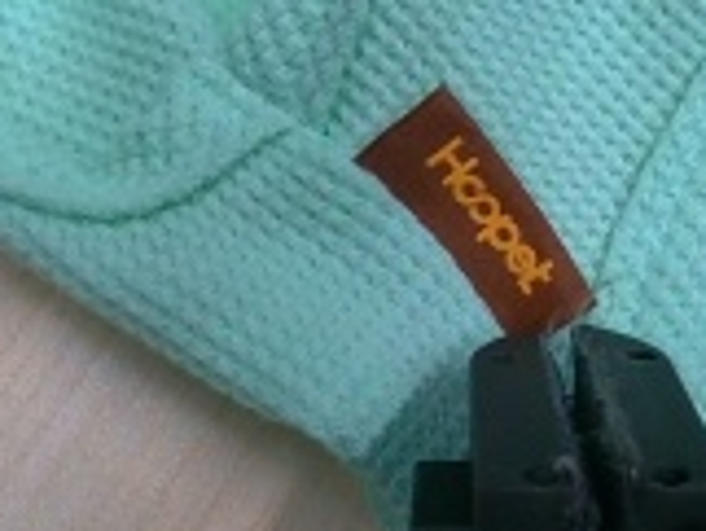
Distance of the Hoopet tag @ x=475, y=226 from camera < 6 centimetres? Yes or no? No.
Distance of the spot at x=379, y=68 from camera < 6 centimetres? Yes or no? No.
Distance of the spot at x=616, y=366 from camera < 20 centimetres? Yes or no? Yes.
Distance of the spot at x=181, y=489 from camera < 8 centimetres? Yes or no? No.
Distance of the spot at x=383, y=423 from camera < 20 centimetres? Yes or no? Yes.
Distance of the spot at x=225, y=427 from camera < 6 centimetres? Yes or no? No.
